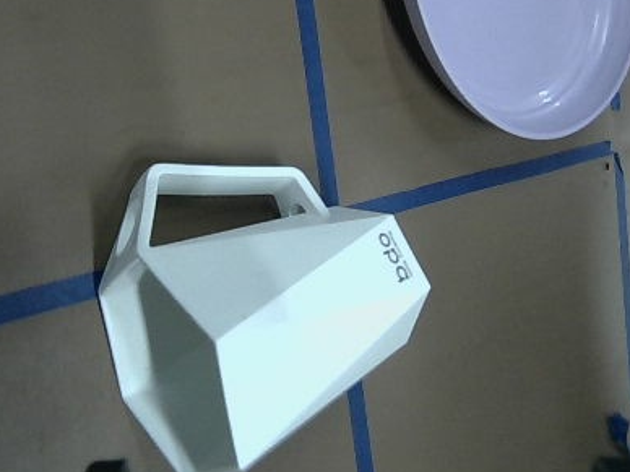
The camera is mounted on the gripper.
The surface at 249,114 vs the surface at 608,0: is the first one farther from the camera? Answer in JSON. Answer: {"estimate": false}
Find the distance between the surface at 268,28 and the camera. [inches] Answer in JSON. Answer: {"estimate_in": 12.5}
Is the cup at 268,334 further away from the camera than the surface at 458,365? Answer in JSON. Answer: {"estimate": false}
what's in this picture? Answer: a pale faceted mug with a handle lies on its side on a brown surface marked with blue tape, with part of a light purple round dish in the top right corner.
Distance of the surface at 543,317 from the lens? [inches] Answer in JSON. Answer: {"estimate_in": 17.6}
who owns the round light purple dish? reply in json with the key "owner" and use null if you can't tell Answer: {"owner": null}
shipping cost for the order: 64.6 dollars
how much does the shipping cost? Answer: 64.6 dollars
